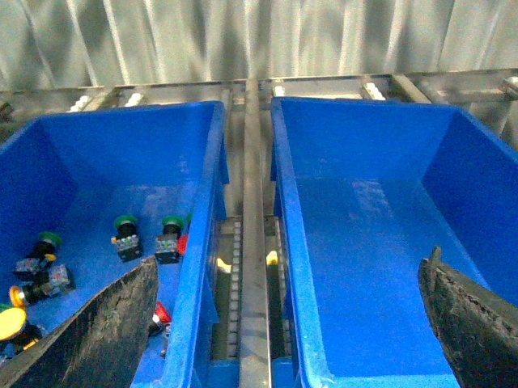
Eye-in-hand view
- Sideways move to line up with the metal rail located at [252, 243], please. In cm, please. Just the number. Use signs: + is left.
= 2.1
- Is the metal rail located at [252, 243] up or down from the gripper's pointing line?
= down
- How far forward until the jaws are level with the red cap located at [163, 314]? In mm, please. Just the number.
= 219
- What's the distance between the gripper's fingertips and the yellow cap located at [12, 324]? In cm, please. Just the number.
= 38.9
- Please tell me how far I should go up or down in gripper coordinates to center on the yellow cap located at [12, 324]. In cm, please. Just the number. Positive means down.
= 22.4
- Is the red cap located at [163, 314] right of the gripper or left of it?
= left
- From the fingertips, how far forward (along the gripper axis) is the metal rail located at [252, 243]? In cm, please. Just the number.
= 33.6
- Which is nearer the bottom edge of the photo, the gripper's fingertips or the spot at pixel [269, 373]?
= the spot at pixel [269, 373]
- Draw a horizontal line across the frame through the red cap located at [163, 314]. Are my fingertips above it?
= yes
